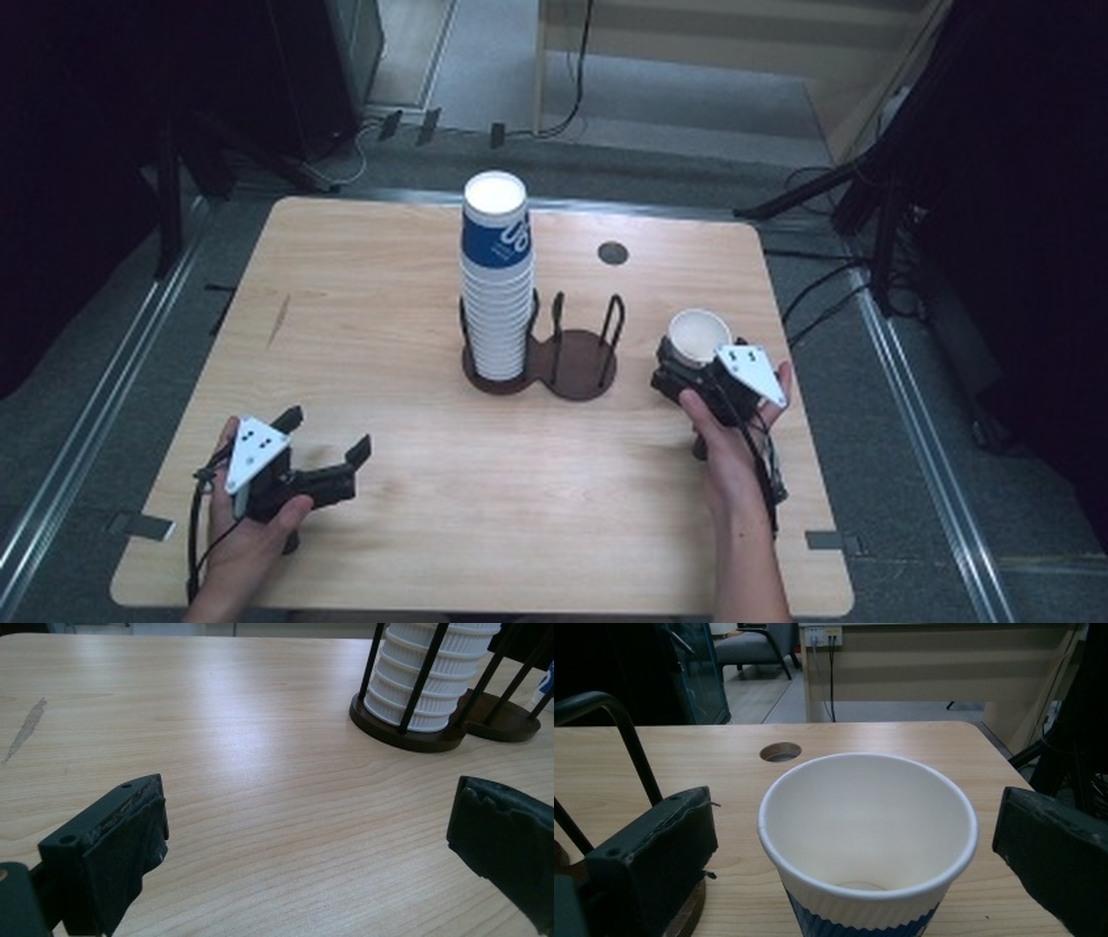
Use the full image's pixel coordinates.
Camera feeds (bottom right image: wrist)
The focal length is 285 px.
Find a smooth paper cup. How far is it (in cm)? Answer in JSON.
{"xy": [868, 839], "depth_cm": 15.6}
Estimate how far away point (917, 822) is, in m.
0.134
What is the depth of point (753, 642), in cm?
286.3
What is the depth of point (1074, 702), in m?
1.002
